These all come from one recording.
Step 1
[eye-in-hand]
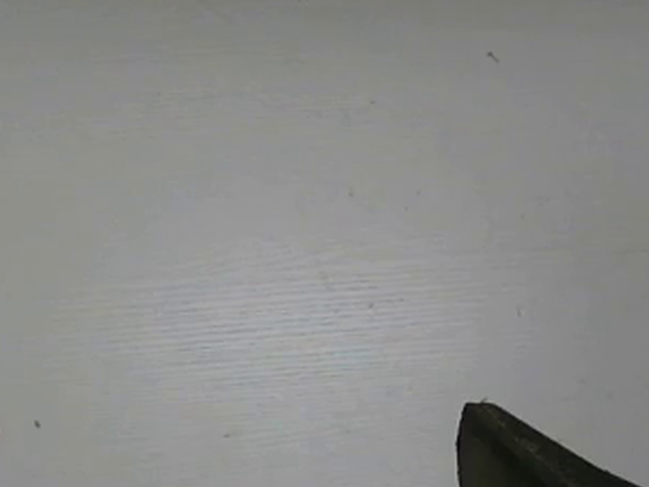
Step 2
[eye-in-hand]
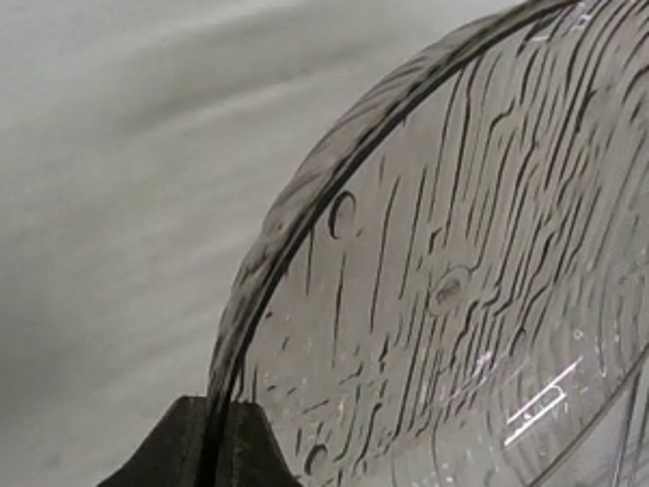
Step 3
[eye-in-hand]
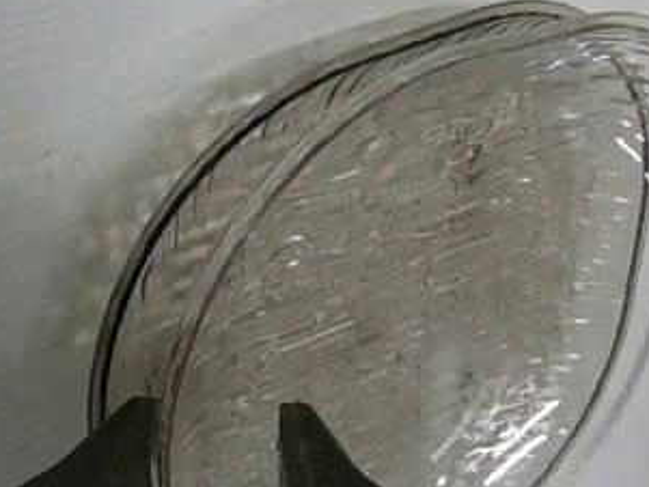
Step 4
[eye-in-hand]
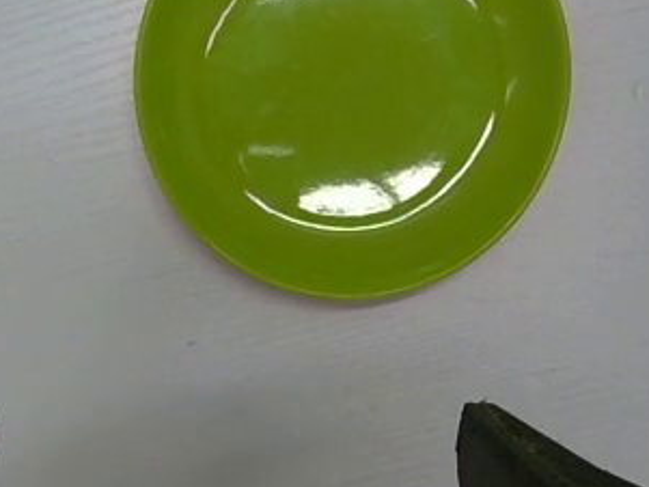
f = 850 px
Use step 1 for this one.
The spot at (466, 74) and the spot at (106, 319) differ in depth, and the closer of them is the spot at (106, 319).
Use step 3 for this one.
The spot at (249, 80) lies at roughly 152mm from the camera.
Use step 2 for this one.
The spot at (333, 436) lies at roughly 174mm from the camera.
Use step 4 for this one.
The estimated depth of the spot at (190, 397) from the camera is 326mm.
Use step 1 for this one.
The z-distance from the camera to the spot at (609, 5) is 611mm.
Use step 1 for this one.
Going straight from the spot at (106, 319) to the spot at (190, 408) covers 74mm.
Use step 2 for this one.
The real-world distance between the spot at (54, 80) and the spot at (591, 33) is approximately 106mm.
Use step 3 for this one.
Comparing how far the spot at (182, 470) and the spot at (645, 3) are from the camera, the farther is the spot at (645, 3).
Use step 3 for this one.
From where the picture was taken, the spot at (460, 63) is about 170mm away.
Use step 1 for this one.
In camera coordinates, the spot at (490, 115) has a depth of 571mm.
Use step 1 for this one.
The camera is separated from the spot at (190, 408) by 481mm.
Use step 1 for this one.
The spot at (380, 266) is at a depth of 525mm.
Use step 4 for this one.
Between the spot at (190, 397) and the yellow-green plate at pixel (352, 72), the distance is 137mm.
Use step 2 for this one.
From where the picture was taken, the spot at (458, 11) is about 253mm away.
